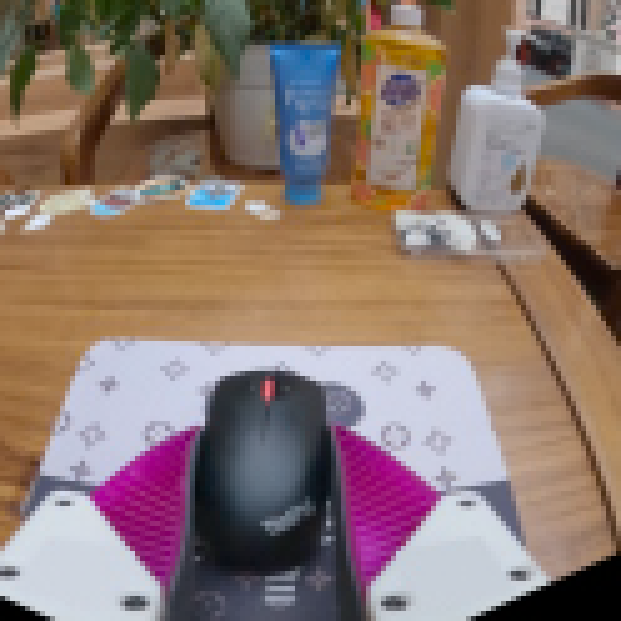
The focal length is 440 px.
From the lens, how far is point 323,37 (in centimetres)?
73.4

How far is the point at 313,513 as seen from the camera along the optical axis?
0.452 ft

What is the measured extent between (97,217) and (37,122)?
1428 mm

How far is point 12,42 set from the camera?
210.5cm

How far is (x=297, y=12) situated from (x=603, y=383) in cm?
78.6

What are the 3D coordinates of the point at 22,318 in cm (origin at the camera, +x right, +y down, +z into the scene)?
(-21.9, 1.0, 28.4)

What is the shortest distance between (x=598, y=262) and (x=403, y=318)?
2.064 feet

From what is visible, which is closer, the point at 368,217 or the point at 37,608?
the point at 37,608

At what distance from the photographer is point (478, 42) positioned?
1228mm

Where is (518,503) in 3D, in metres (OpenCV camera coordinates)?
(0.117, 0.108, 0.205)

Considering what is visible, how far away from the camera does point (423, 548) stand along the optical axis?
8.7cm

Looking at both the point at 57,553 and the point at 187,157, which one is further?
the point at 187,157

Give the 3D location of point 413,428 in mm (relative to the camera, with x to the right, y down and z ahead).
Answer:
(60, 68, 242)

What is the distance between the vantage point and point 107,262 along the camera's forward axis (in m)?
0.344

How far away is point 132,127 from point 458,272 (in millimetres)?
1314

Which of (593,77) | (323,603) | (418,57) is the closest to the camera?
(323,603)

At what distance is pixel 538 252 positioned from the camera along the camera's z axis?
0.390 m

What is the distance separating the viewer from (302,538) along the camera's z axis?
0.446 feet

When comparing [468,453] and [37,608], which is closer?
[37,608]

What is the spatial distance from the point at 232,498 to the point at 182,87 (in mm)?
1771

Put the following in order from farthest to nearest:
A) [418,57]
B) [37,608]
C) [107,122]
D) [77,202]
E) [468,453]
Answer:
1. [107,122]
2. [77,202]
3. [418,57]
4. [468,453]
5. [37,608]

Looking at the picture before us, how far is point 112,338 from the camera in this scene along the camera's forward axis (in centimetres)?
28.0

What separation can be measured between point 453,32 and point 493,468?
1.467 meters
